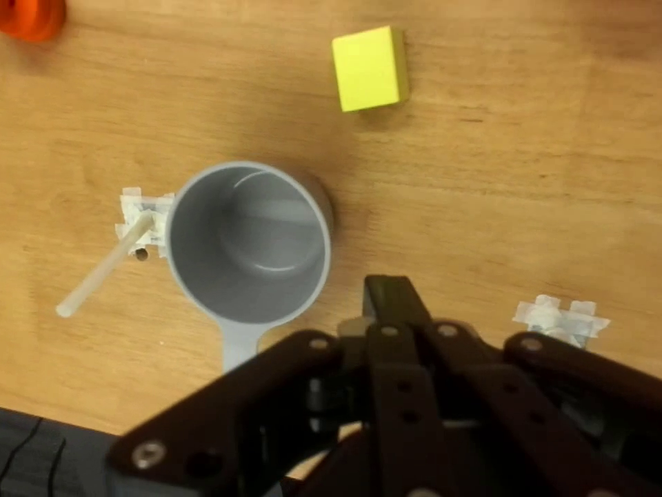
Is the yellow block located at (367, 52) down or up from the gray cup, going by the image? Return JSON. -> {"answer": "up"}
Pick the gray cup as your reference: is the yellow block located at (367, 52) to the left or to the right in the frame? Return JSON. -> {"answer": "right"}
Does the yellow block located at (367, 52) measure less than 70 mm in width? Return JSON. -> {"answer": true}
